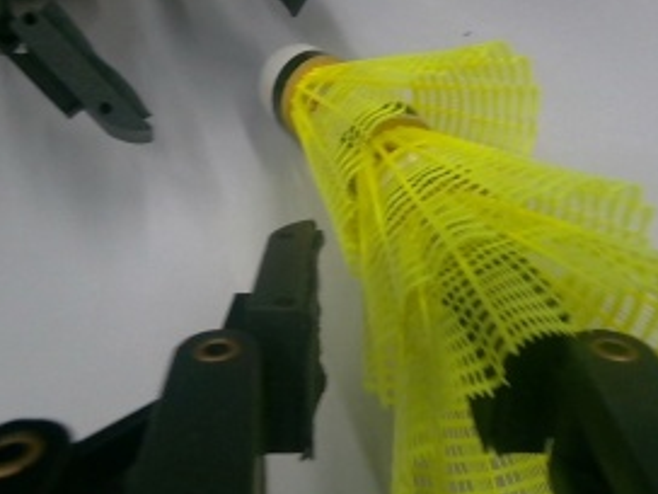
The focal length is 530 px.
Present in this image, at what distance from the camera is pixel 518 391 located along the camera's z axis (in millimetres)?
75

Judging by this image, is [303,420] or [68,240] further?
[68,240]

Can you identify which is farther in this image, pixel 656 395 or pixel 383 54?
pixel 383 54

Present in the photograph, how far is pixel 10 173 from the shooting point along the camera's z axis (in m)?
0.172

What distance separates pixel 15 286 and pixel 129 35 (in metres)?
0.107

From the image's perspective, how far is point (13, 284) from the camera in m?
0.152

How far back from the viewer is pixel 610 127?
0.167 meters

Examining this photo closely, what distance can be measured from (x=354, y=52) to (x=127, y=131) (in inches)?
3.58

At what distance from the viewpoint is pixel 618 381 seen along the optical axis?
0.064m

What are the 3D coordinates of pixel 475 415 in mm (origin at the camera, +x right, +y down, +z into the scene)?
(22, 26, 81)

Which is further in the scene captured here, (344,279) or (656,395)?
(344,279)

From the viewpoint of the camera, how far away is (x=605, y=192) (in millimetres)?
154

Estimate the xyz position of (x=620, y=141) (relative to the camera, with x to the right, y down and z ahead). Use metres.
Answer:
(0.093, -0.034, 0.165)

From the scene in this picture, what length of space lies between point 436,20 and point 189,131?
10.2 cm

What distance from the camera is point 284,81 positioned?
0.158 metres

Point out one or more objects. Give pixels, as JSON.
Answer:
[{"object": "mesh skirt", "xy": [480, 219]}]

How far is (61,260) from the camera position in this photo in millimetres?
155

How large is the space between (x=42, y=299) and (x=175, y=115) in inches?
2.88
